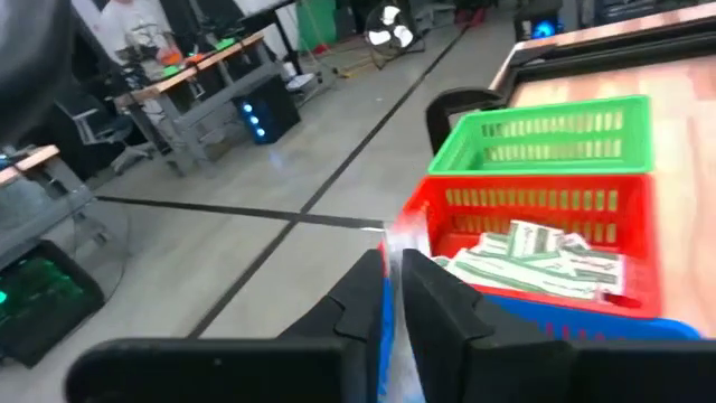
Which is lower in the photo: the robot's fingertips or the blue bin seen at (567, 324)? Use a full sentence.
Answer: The blue bin seen at (567, 324) is lower in the photo.
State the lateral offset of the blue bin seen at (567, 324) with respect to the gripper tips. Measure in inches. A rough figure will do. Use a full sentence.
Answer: I need to move sideways to line up with the blue bin seen at (567, 324), and the move is 4 in right.
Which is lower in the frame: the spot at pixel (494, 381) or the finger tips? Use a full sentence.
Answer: In the frame, the spot at pixel (494, 381) appears lower than the finger tips.
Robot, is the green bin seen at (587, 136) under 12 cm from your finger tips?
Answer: nope
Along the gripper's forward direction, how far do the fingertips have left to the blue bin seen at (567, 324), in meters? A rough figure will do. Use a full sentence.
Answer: Along the gripper's pointing direction, the blue bin seen at (567, 324) lies ahead of the fingertips by 0.05 m.
